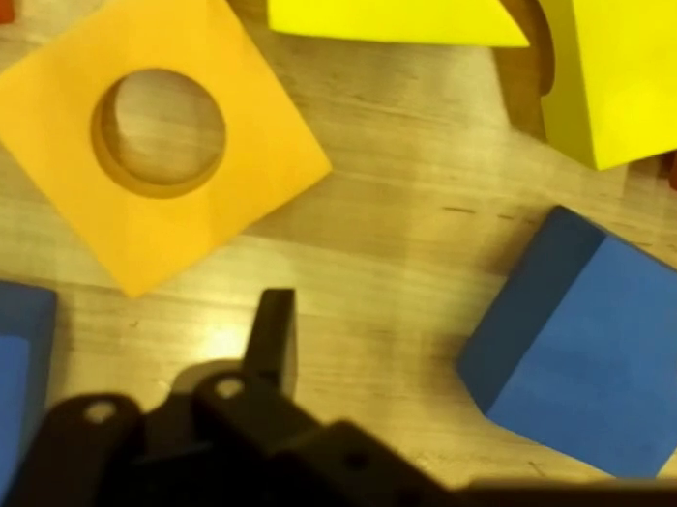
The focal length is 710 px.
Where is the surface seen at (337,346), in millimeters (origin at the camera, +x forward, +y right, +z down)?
(269, 0, 35)

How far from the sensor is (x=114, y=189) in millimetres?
211

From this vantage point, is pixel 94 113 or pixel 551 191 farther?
pixel 551 191

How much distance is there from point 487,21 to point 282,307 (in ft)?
0.354

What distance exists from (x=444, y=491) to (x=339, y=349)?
18.5 cm

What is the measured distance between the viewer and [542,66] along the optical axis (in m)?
0.243

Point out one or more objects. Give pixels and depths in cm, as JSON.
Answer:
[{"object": "notched yellow block", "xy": [637, 44], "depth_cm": 20.4}, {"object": "plain blue block", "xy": [602, 364], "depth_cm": 24.2}]

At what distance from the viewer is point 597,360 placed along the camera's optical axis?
241 mm

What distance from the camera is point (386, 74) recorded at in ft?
0.778

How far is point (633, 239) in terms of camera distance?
0.893 ft

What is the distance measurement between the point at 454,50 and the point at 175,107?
3.72 inches

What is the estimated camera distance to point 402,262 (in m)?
0.262

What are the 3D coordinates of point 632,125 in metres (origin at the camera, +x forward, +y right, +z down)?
(0.213, 0.090, -0.039)

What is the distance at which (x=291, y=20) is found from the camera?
0.190 meters

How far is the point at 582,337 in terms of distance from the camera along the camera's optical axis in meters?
0.238

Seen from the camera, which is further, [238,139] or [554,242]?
[554,242]

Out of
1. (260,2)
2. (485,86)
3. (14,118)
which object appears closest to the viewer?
(14,118)

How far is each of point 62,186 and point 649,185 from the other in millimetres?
207
